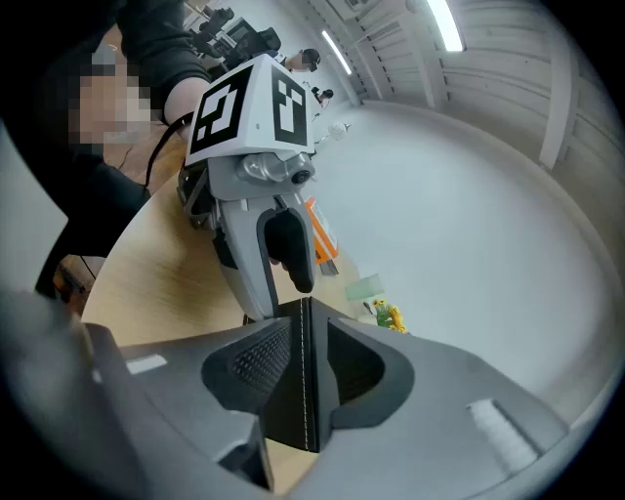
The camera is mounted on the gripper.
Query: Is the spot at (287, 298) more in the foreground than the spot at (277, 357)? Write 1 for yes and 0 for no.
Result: 0
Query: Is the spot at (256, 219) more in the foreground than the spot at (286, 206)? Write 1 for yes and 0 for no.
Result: 1
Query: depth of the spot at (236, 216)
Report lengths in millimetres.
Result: 114 millimetres
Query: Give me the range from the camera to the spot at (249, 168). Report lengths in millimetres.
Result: 110 millimetres
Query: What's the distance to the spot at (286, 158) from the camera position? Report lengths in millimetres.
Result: 126 millimetres
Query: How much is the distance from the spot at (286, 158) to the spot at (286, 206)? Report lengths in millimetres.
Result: 47 millimetres
